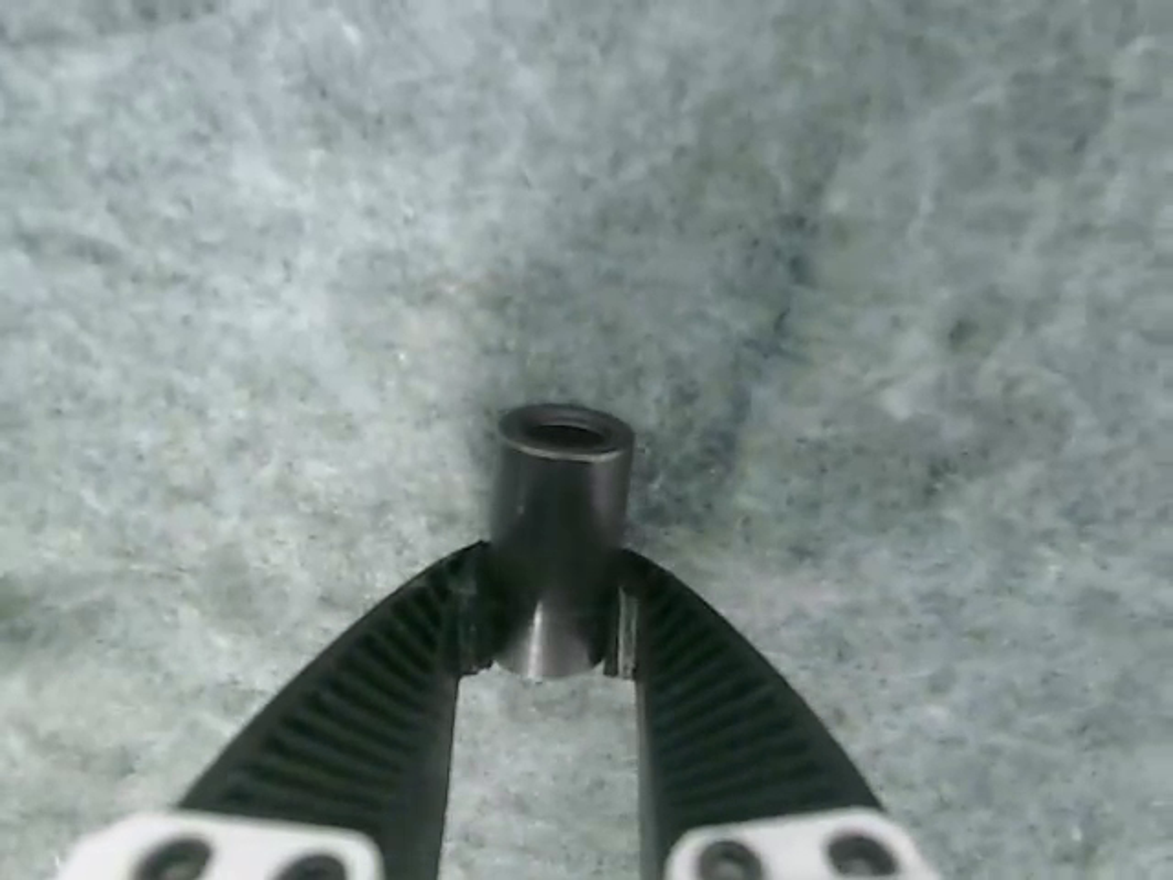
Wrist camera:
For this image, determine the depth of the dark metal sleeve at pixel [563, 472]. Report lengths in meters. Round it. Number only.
0.10

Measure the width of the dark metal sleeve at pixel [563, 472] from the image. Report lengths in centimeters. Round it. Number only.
2

